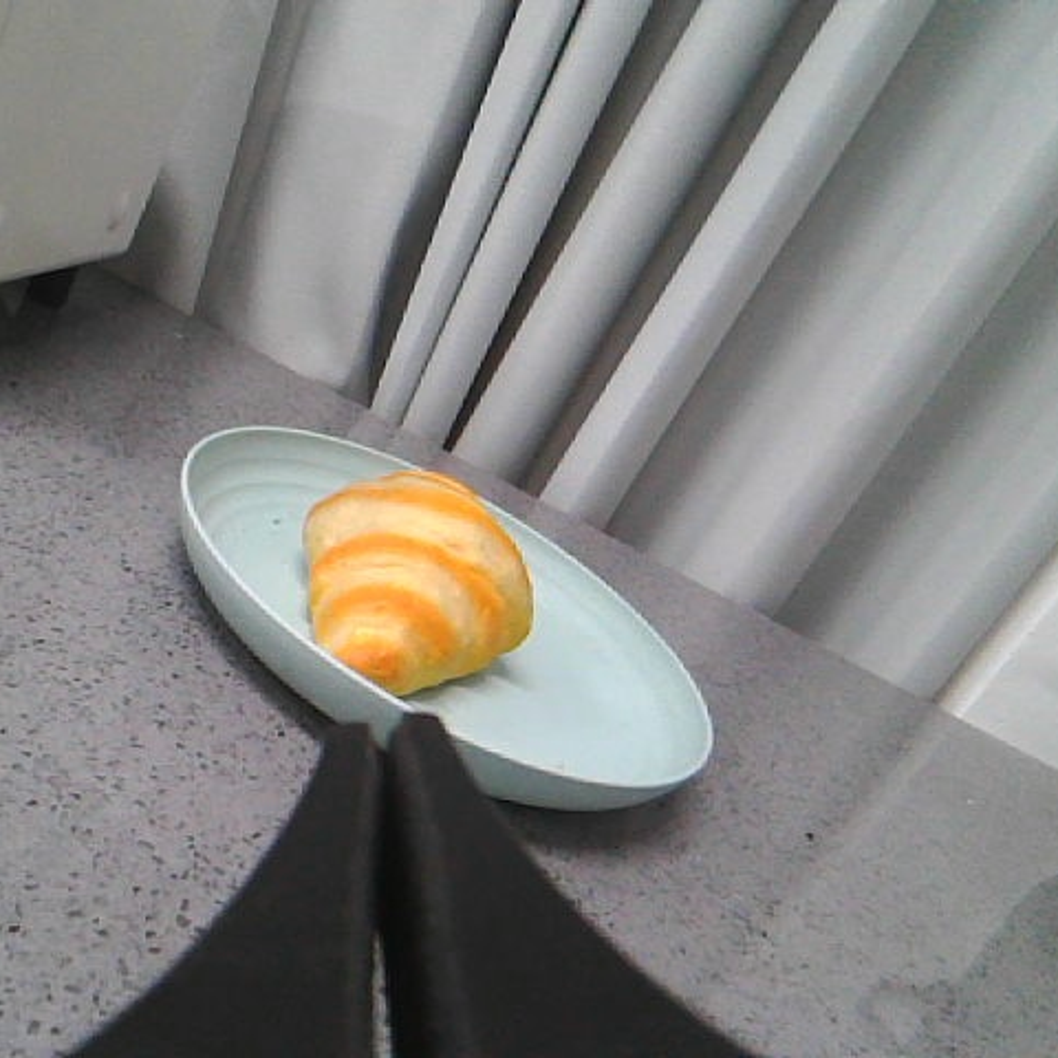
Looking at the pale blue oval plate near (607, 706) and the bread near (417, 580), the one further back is the pale blue oval plate.
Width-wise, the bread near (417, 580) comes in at 3.0 in.
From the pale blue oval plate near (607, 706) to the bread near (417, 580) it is 4.4 in.
